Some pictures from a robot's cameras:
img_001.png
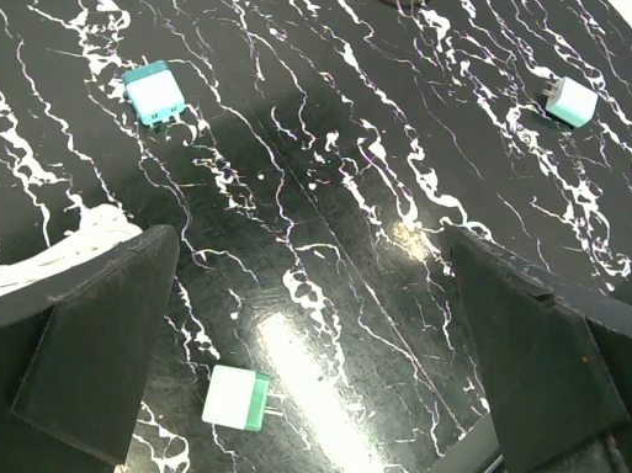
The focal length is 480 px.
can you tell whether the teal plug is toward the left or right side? right
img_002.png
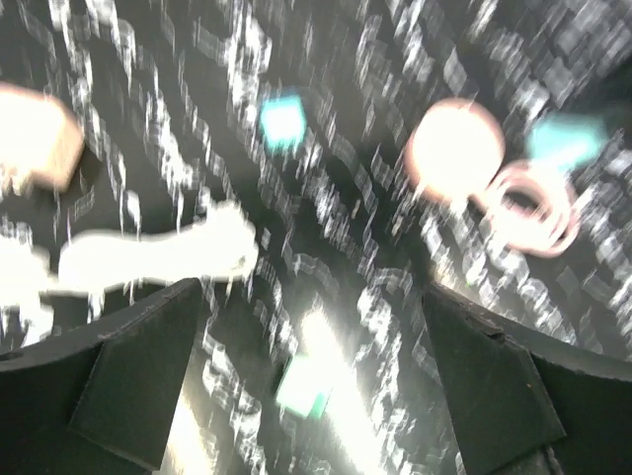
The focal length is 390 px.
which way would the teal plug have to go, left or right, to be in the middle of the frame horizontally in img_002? left
